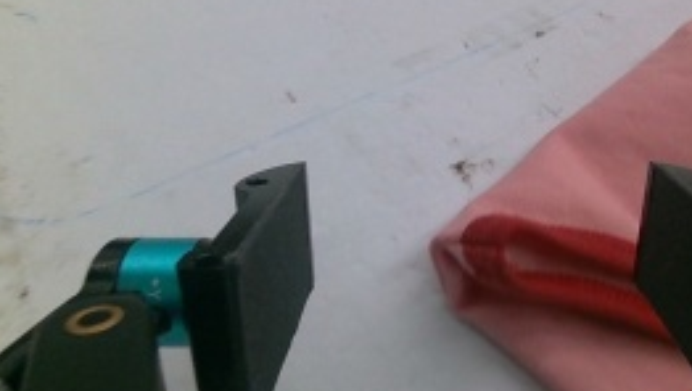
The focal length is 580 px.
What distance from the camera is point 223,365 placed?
0.077 meters

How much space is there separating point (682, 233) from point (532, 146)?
3.46 inches

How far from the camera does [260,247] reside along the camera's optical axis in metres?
0.082

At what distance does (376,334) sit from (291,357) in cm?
2.0

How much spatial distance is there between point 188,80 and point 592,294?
0.444 ft

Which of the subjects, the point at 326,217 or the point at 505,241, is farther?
the point at 326,217

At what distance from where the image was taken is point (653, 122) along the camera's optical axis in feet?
0.519

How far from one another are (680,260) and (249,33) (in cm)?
16.0

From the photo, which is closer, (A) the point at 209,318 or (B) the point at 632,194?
(A) the point at 209,318

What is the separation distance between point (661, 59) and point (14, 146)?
196mm

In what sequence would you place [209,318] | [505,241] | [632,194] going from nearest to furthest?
[209,318] < [505,241] < [632,194]

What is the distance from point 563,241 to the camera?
0.408ft

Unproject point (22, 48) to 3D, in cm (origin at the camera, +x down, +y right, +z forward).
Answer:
(-4.6, -10.1, 19.6)

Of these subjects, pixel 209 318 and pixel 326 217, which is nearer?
pixel 209 318

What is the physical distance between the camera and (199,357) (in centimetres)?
7.7

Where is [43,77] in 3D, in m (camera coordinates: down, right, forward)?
(-0.036, -0.091, 0.188)

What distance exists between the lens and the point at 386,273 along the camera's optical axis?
143mm

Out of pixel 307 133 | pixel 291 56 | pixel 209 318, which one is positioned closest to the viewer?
pixel 209 318

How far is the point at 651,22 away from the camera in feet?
0.694

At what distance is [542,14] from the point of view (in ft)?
0.699

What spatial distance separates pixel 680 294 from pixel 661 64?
0.385 feet

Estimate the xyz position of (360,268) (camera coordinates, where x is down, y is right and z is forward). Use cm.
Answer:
(1.8, 0.4, 14.5)

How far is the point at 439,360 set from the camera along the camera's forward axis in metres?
0.129
